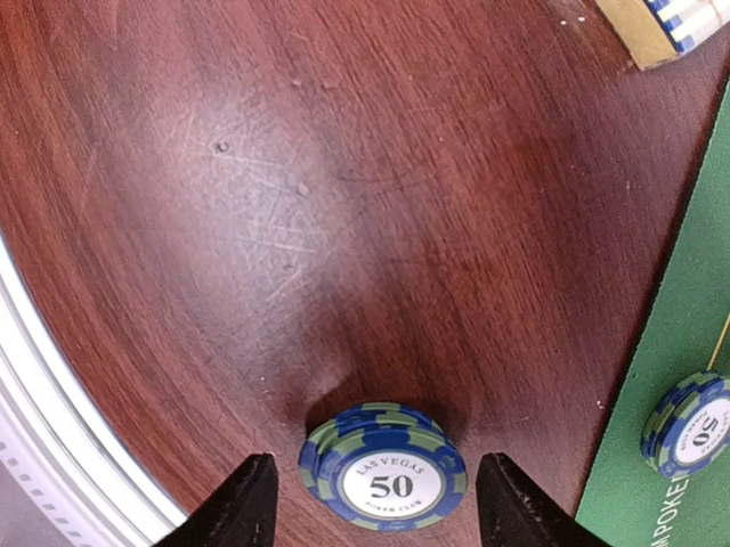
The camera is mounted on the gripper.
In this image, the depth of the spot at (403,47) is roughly 0.078 meters.
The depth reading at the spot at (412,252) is 0.091 meters.
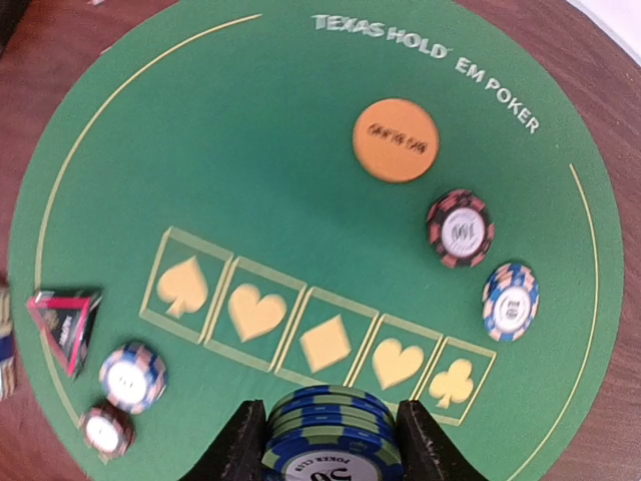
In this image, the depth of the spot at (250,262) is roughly 0.188 meters.
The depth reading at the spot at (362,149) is 0.187 meters.
